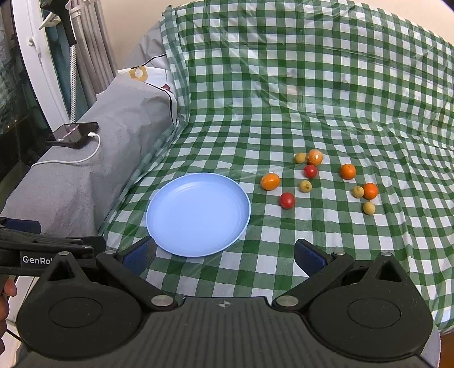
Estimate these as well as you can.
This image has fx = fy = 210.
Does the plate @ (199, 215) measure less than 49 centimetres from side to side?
yes
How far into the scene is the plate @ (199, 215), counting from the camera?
40.2 centimetres
